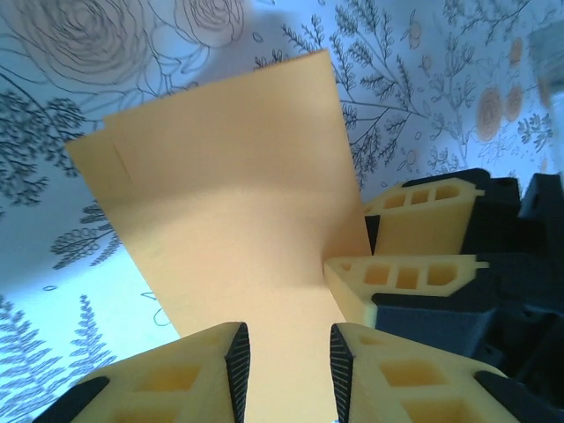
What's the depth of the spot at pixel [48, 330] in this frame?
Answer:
4.3 in
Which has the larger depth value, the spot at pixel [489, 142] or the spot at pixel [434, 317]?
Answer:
the spot at pixel [489, 142]
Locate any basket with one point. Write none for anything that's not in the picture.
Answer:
none
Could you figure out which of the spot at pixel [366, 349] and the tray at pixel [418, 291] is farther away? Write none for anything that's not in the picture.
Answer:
none
